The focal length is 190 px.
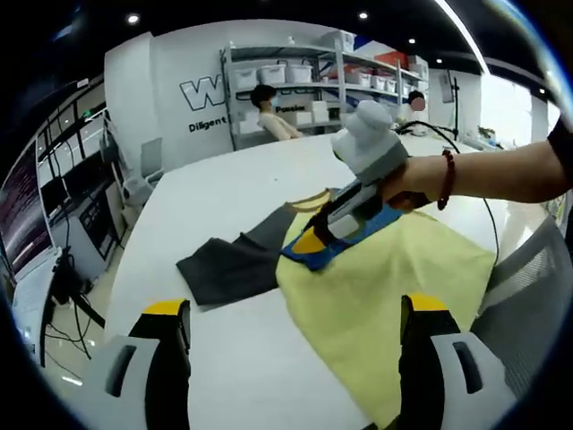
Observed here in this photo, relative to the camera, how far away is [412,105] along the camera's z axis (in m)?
1.73

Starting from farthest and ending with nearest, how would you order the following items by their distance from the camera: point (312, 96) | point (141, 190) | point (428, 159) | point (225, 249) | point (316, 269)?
point (312, 96) → point (141, 190) → point (225, 249) → point (316, 269) → point (428, 159)

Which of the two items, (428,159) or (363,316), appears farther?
(363,316)

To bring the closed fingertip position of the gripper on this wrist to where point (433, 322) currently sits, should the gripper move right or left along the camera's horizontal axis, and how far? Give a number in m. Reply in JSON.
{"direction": "right", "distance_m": 0.066}

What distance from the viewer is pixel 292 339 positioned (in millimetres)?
189

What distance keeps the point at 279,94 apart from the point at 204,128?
4.022 ft

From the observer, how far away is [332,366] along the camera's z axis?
6.04 inches

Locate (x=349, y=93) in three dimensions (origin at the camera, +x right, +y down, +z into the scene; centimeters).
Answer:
(109.6, -226.3, 290.4)

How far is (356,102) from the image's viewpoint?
304.3 centimetres

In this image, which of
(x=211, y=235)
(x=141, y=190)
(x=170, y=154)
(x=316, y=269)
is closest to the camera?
(x=316, y=269)

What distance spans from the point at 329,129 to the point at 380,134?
2.97m

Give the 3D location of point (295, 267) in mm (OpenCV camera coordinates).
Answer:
(6, 80, 283)

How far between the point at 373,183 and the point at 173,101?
9.015 feet

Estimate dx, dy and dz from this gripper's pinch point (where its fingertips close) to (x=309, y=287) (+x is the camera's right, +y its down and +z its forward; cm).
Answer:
(2.8, 5.0, 12.7)

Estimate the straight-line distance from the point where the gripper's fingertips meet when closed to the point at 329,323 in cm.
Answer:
12.2

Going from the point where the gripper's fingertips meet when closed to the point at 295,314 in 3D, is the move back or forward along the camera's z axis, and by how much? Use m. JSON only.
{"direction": "forward", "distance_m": 0.093}

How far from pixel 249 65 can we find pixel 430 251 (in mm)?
2947

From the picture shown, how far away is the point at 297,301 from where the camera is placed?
234 mm

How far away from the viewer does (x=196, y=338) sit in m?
0.19

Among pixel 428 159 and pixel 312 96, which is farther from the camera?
pixel 312 96

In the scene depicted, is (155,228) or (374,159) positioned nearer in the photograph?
(374,159)

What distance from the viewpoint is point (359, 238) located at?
0.32 m

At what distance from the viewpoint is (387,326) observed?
181 mm

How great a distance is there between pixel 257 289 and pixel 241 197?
1.020 feet

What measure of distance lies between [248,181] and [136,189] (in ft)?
6.80

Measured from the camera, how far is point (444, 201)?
0.511 ft

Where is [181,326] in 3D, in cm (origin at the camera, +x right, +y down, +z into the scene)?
(-5.5, 5.6, 7.1)
